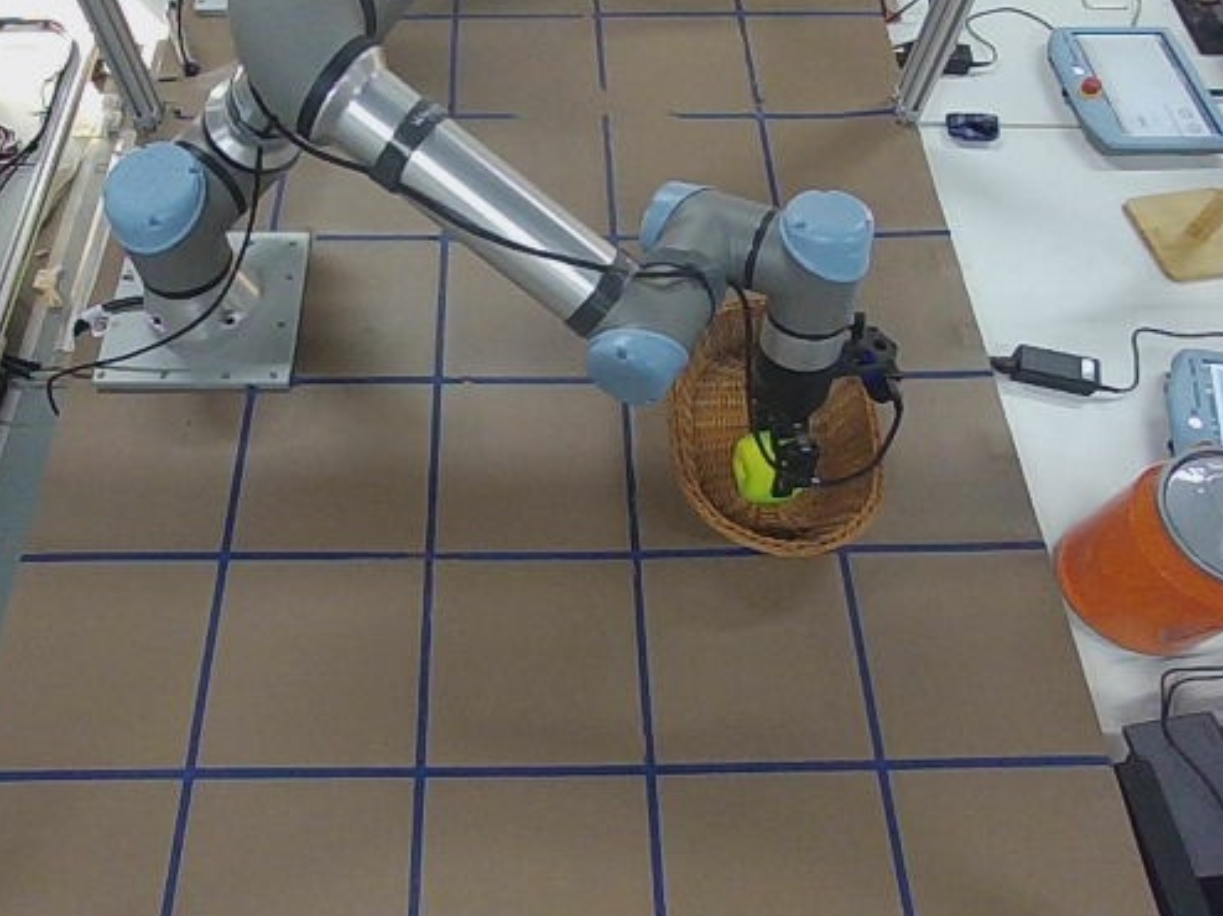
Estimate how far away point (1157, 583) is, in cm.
95.5
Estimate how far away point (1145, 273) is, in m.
1.356
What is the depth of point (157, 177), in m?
1.033
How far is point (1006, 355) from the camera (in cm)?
128.0
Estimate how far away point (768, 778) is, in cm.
94.0
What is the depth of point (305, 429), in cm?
115.0
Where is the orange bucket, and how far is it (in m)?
(1174, 553), 0.928 m
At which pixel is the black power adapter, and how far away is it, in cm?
(1063, 370), 125.0 cm
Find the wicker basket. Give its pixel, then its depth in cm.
(714, 402), 114.4 cm
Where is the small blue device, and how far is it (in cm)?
(961, 125), 149.8 cm
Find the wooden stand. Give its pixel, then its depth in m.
(1199, 233), 1.367 m
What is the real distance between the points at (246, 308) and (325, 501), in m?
0.287
